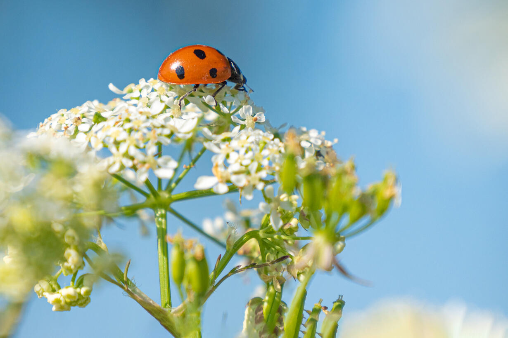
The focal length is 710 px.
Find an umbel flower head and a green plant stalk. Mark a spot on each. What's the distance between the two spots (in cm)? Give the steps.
Umbel flower head: pixel (143, 125), depth ≈ 5.0 cm
Green plant stalk: pixel (163, 256), depth ≈ 5.0 cm
Difference across the image ≈ 0.9 cm
Depth difference = 5.0 − 5.0 = 0.0 cm
Total distance = √(difference across the image² + depth difference²) = √(0.9² + 0.0²) = 0.9 cm
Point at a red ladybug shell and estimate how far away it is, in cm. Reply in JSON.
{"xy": [195, 66], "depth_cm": 6.2}
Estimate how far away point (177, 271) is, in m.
0.04
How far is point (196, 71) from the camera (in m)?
0.06
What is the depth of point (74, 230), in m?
0.04
